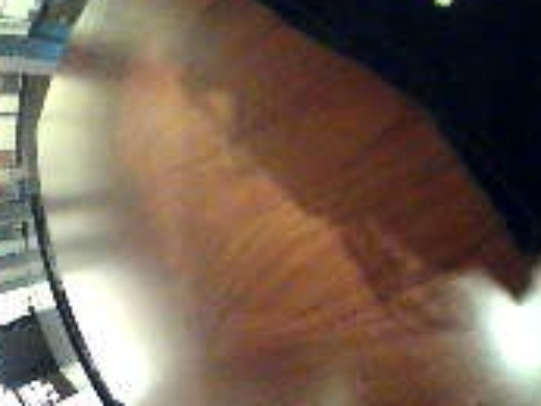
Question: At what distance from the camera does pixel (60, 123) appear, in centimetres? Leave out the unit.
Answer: 26.1

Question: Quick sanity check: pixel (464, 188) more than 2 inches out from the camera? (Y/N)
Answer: Y.

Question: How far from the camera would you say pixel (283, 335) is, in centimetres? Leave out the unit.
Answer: 10.7

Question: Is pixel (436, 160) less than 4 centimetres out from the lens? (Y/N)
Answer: N.

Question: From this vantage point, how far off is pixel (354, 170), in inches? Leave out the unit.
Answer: 3.4

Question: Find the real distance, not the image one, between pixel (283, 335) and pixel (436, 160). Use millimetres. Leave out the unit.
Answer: 103

